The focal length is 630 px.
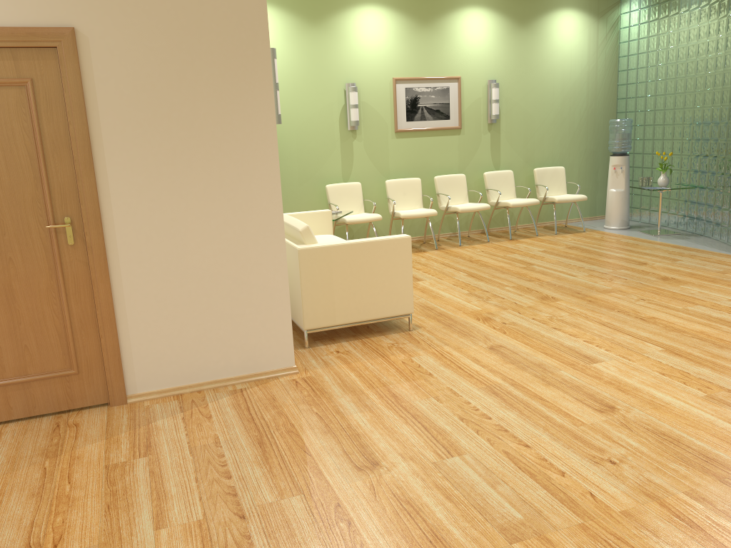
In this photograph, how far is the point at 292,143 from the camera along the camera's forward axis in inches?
313

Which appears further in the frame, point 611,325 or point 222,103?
point 611,325

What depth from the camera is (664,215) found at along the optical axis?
885 cm

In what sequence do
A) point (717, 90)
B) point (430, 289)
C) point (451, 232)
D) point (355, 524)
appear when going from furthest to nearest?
1. point (451, 232)
2. point (717, 90)
3. point (430, 289)
4. point (355, 524)

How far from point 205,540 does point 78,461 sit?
104 cm

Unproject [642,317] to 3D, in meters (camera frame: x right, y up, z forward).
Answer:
(2.15, -0.34, 4.92)

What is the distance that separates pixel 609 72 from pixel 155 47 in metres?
7.81

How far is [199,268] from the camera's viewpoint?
3.79 m

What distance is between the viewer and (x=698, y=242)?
25.3 feet

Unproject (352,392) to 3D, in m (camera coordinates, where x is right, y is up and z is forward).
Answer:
(-0.08, -0.71, 3.78)

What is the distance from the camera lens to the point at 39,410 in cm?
363

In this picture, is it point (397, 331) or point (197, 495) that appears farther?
point (397, 331)

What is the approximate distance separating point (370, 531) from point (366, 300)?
7.76ft

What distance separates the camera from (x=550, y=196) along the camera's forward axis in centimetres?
891

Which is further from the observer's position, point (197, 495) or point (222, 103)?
point (222, 103)

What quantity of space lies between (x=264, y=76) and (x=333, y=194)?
435 centimetres

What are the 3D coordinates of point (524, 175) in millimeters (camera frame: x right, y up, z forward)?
(2316, 1442, 9230)

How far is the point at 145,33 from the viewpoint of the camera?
345cm

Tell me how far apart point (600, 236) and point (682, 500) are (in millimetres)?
6293

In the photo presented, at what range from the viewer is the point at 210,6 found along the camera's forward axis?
11.6 feet

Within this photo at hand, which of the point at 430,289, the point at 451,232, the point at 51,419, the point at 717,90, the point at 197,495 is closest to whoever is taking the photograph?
the point at 197,495

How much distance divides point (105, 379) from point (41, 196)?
1108mm

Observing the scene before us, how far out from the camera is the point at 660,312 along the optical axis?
198 inches
